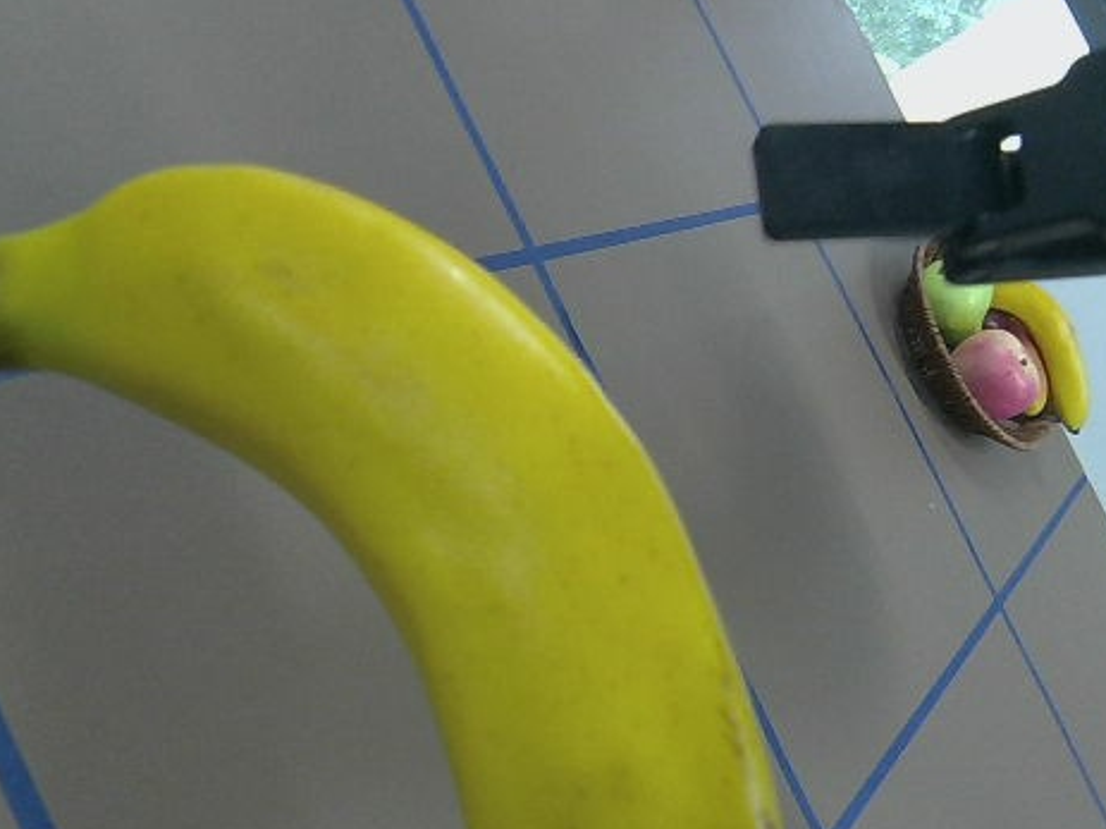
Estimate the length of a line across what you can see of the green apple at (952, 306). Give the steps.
True size: about 5.8 cm
Edges: (926, 295), (983, 320)
Apparent size = sqrt((983 - 926)^2 + (320 - 295)^2) = 62 px
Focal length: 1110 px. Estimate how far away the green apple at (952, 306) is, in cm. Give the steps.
Distance = focal length * true size / apparent size = 1110 * 5.8 / 62 = 103.8 cm
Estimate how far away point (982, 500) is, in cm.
103.8
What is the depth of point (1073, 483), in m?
1.24
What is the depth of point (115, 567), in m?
0.41
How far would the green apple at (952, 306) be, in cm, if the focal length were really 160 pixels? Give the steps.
Distance = focal length * true size / apparent size = 160 * 5.8 / 62 = 15.0 cm
